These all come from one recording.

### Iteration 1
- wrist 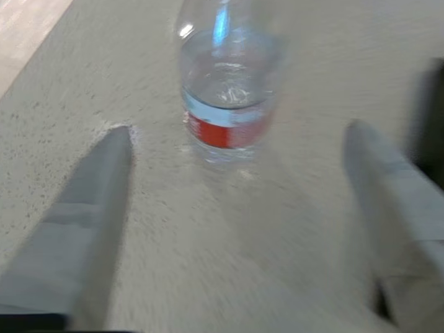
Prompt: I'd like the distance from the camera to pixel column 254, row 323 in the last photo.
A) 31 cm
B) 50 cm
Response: A


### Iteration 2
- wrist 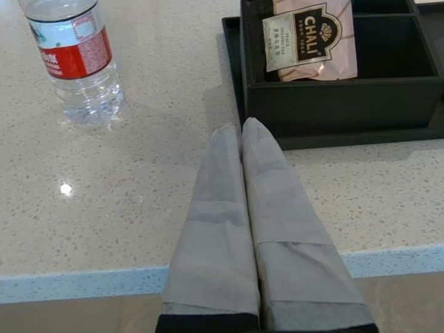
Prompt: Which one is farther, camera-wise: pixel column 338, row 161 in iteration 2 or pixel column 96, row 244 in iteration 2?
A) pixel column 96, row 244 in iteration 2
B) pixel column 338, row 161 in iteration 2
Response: B

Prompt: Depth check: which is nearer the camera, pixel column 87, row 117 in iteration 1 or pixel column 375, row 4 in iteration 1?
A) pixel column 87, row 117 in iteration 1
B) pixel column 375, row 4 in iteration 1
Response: A

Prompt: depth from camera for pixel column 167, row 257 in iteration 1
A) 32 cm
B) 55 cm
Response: A

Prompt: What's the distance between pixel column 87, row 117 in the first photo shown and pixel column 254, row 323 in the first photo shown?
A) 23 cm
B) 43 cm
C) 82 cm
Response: A

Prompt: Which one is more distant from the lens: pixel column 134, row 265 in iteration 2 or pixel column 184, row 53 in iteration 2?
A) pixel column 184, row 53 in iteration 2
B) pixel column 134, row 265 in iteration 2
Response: A

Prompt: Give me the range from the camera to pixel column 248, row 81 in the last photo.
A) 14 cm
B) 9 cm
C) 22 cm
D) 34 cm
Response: D

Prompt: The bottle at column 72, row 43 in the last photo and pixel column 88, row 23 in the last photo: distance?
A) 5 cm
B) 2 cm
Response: B

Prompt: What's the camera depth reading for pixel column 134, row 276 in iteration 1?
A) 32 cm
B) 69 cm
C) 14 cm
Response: A

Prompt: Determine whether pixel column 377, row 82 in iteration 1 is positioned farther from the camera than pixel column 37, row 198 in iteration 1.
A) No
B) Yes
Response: B

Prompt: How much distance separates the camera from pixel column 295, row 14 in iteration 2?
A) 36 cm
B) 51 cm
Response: A

